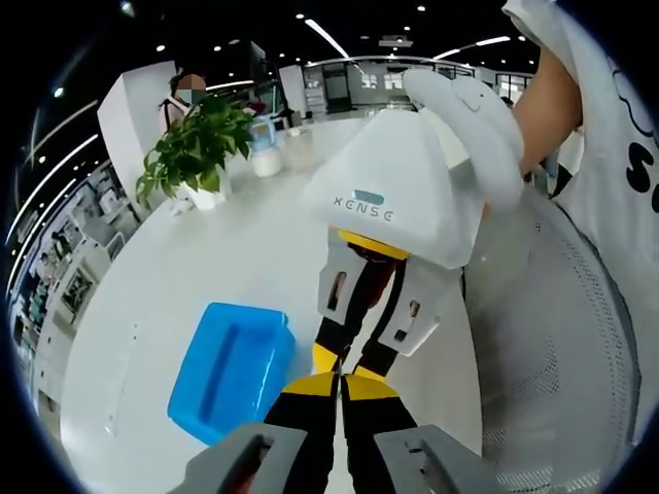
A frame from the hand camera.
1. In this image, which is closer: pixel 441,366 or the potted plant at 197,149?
pixel 441,366
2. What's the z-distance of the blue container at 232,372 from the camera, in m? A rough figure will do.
approximately 0.24 m
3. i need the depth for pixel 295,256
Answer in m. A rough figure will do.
approximately 0.37 m
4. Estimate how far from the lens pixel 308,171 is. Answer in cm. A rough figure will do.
approximately 63 cm
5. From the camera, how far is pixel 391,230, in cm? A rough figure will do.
approximately 6 cm
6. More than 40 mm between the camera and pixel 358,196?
yes
